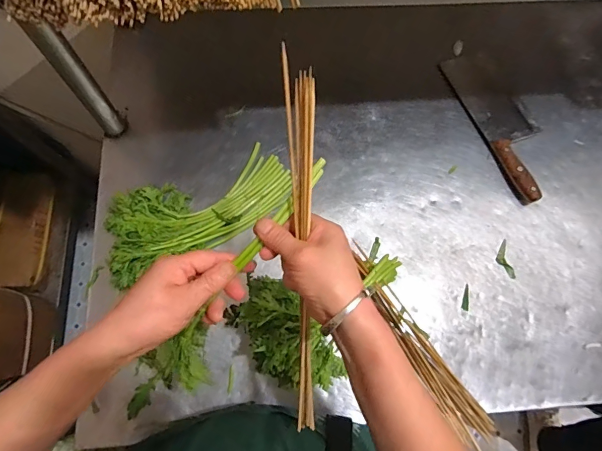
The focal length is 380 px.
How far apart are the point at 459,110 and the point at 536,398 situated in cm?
46.6

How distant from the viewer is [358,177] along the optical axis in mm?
648

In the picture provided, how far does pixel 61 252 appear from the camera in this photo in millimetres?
1122

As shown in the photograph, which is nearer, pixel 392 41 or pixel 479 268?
pixel 479 268

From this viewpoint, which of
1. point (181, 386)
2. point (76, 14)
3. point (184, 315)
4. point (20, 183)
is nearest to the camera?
point (184, 315)

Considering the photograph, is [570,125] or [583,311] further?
[570,125]

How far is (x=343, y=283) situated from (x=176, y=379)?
0.365 meters

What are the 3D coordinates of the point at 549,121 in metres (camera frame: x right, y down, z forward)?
(0.424, -0.178, 0.654)

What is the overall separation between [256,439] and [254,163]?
42.0cm

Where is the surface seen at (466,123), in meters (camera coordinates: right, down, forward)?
(0.287, -0.178, 0.666)

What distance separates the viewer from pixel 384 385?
294 millimetres

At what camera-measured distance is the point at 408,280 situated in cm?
60.1

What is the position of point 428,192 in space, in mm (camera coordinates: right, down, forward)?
(211, -55, 635)

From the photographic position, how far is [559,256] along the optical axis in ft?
1.967

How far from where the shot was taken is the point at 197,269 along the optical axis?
1.130 feet

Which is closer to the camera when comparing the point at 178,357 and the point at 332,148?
the point at 178,357

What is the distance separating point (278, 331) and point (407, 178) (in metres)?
0.338

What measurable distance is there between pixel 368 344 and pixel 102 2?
0.411 meters

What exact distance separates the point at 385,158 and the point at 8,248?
3.374 feet

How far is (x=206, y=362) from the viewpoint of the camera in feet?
1.838

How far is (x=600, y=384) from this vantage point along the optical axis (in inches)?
20.94

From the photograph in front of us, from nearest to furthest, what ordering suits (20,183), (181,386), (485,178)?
(181,386) < (485,178) < (20,183)

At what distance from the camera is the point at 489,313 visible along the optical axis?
0.576 meters
